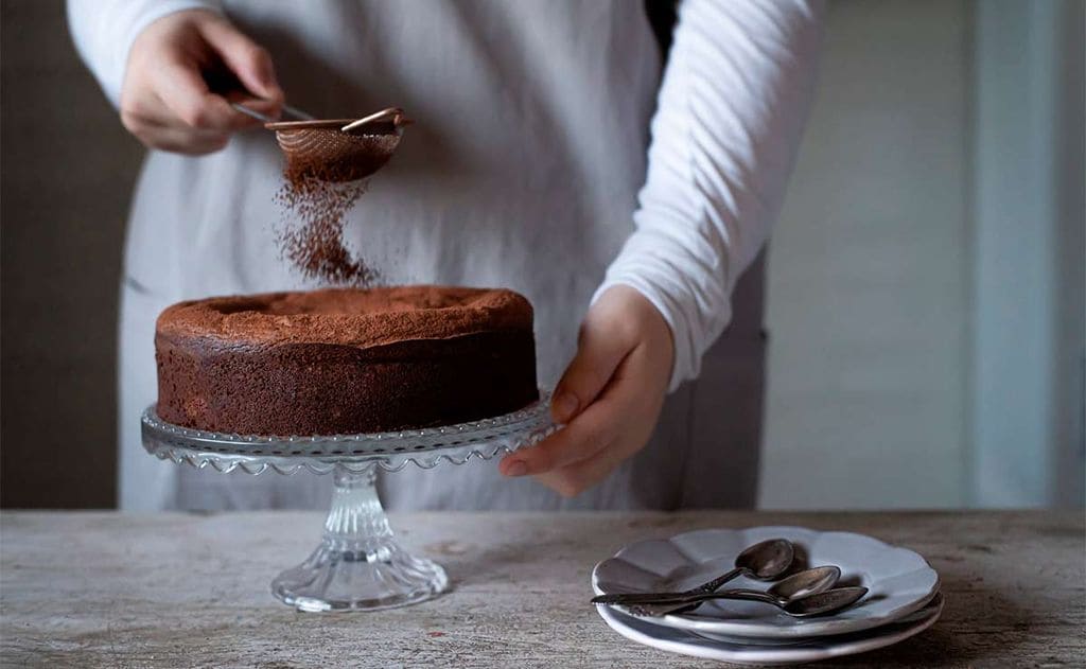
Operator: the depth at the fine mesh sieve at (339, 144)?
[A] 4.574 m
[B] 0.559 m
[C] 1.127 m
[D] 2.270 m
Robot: C
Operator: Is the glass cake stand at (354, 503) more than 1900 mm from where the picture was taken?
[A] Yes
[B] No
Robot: B
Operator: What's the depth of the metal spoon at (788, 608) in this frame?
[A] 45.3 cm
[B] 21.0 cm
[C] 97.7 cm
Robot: C
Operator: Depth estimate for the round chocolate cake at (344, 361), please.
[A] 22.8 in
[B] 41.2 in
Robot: B
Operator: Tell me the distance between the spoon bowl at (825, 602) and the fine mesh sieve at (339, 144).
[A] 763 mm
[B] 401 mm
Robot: B
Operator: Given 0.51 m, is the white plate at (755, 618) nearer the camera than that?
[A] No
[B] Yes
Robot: A
